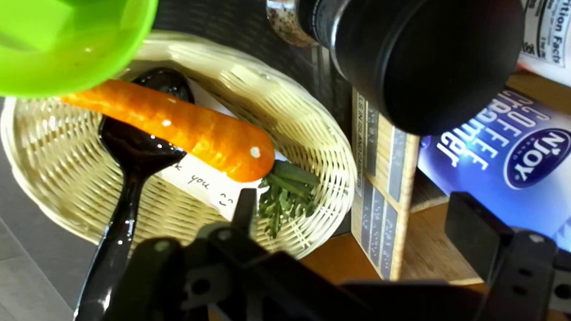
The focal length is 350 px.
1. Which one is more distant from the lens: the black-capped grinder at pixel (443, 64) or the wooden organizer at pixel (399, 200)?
Out of the black-capped grinder at pixel (443, 64) and the wooden organizer at pixel (399, 200), the one further from the camera is the wooden organizer.
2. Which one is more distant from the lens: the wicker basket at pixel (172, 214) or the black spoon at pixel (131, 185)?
Out of the wicker basket at pixel (172, 214) and the black spoon at pixel (131, 185), the one further from the camera is the wicker basket.
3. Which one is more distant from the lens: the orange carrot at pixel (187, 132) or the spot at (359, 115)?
Out of the orange carrot at pixel (187, 132) and the spot at (359, 115), the one further from the camera is the spot at (359, 115).
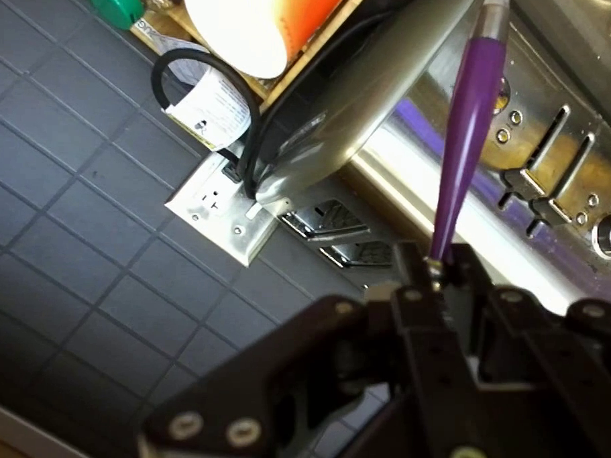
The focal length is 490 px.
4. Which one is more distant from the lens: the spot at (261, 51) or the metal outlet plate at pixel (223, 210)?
Out of the spot at (261, 51) and the metal outlet plate at pixel (223, 210), the one further from the camera is the metal outlet plate at pixel (223, 210).
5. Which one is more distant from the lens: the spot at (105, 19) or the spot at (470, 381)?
Out of the spot at (105, 19) and the spot at (470, 381), the one further from the camera is the spot at (105, 19).
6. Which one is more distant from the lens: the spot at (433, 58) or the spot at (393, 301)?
Out of the spot at (433, 58) and the spot at (393, 301), the one further from the camera is the spot at (433, 58).
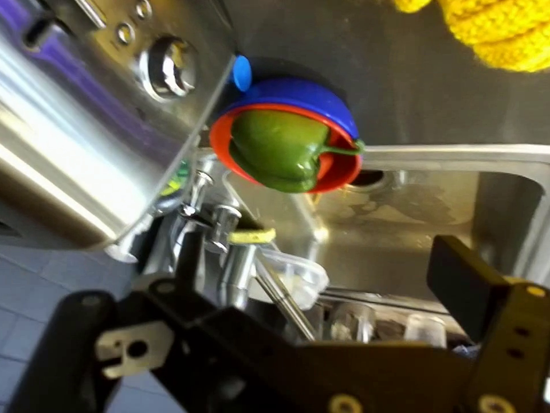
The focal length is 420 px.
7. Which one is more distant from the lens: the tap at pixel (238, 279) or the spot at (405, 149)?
Out of the tap at pixel (238, 279) and the spot at (405, 149), the one further from the camera is the tap at pixel (238, 279).
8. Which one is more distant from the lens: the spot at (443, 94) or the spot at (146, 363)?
Out of the spot at (443, 94) and the spot at (146, 363), the one further from the camera is the spot at (443, 94).
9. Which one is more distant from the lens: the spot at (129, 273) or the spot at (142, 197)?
Out of the spot at (129, 273) and the spot at (142, 197), the one further from the camera is the spot at (129, 273).
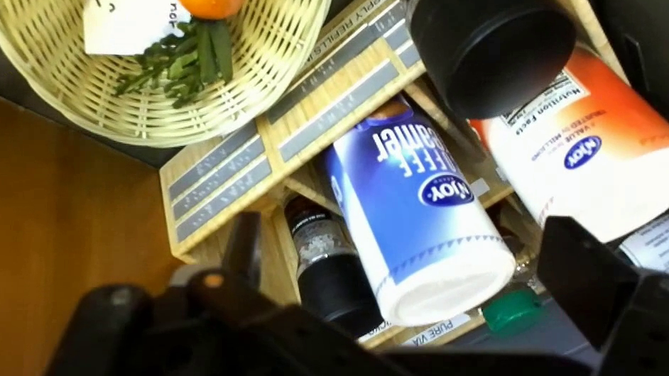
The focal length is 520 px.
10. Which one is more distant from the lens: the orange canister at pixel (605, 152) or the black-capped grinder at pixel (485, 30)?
Out of the orange canister at pixel (605, 152) and the black-capped grinder at pixel (485, 30), the one further from the camera is the orange canister.
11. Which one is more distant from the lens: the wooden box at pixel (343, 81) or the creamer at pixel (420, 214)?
Out of the wooden box at pixel (343, 81) and the creamer at pixel (420, 214), the one further from the camera is the wooden box.
